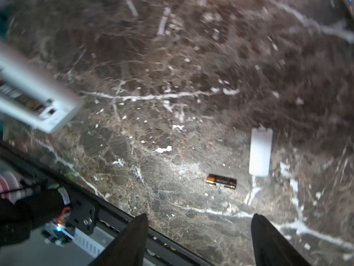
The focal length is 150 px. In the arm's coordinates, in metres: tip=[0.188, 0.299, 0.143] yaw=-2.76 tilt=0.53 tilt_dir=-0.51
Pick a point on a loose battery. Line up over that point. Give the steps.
Loose battery: pixel (221, 181)
Where the gripper would land: (227, 168)
Error right in the picture ≈ -0.010 m
Error up in the picture ≈ -0.019 m
Picture right, in the arm's axes = (cos(yaw), sin(yaw)) = (cos(-2.76), sin(-2.76)) = (-0.928, -0.372)
Picture up, in the arm's axes = (-sin(yaw), cos(yaw)) = (0.372, -0.928)
Move = error right × picture right + error up × picture up = -0.010 × (-0.928, -0.372) + (-0.019) × (0.372, -0.928) = (0.002, 0.021) m
Target = tip + move = (0.188, 0.299) + (0.002, 0.021) = (0.190, 0.320) m
Length of the move = √(0.002² + 0.021²) = 0.021 m
Lined up before the move (within 0.02 m)? 0.021 ≥ 0.02, so no
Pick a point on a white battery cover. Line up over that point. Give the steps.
White battery cover: pixel (261, 152)
Where the gripper would land: (227, 168)
Error right in the picture ≈ 0.044 m
Error up in the picture ≈ 0.027 m
Picture right, in the arm's axes = (cos(yaw), sin(yaw)) = (cos(-2.76), sin(-2.76)) = (-0.928, -0.372)
Picture up, in the arm's axes = (-sin(yaw), cos(yaw)) = (0.372, -0.928)
Move = error right × picture right + error up × picture up = 0.044 × (-0.928, -0.372) + 0.027 × (0.372, -0.928) = (-0.031, -0.041) m
Target = tip + move = (0.188, 0.299) + (-0.031, -0.041) = (0.157, 0.258) m
Length of the move = √((-0.031)² + (-0.041)²) = 0.051 m
Lined up before the move (within 0.02 m)? 0.051 ≥ 0.02, so no
